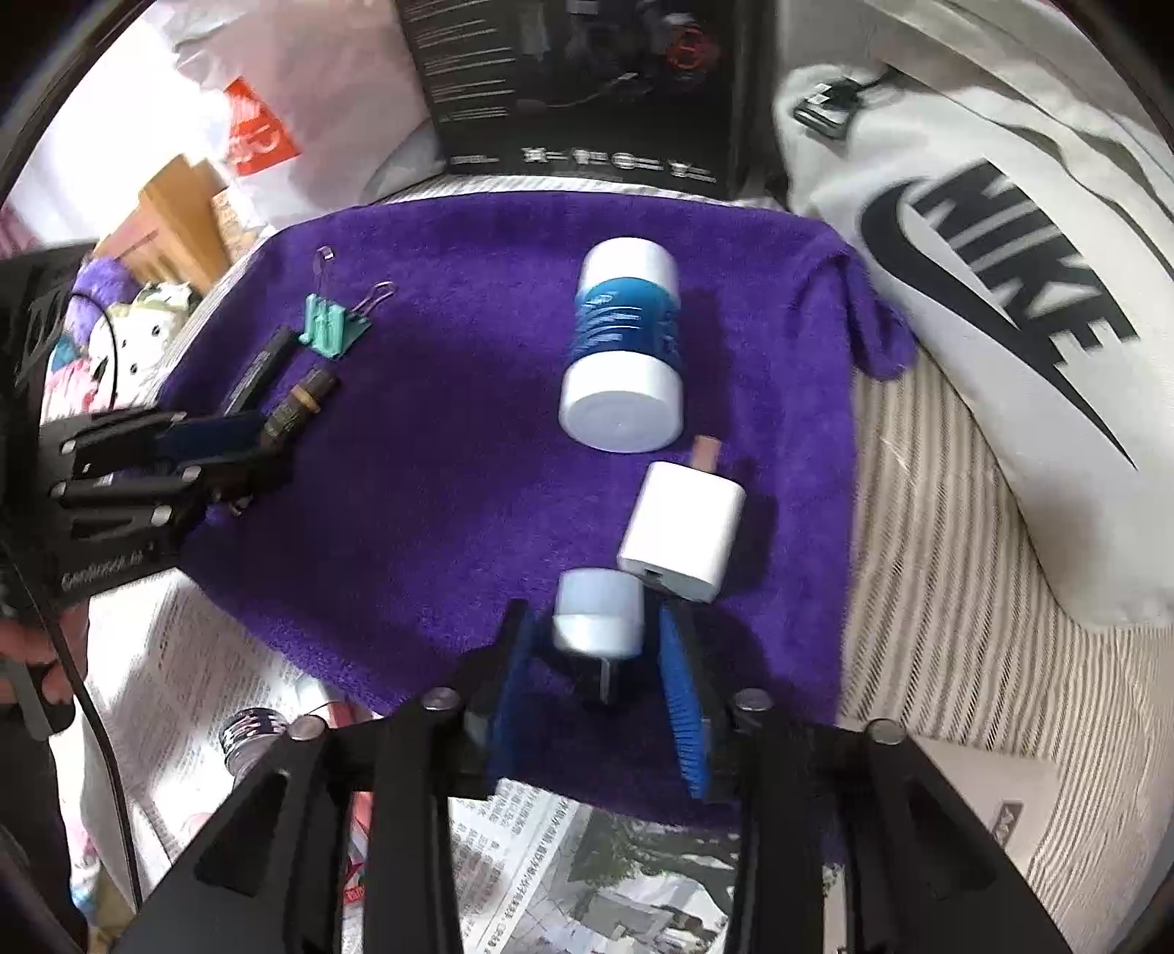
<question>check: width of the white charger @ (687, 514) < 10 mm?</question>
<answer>no</answer>
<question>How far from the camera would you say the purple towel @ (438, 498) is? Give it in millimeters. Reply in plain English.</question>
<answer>Looks like 151 mm.</answer>
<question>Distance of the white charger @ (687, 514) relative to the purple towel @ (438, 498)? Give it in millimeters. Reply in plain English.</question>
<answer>Around 87 mm, point to point.</answer>
